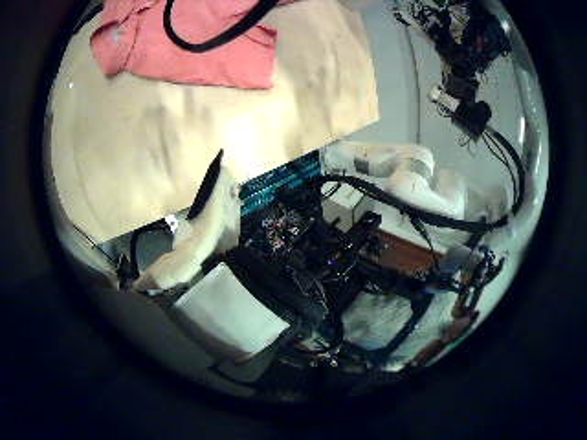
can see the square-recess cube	No.
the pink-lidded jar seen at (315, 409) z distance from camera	Not in view.
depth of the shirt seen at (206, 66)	18.7cm.
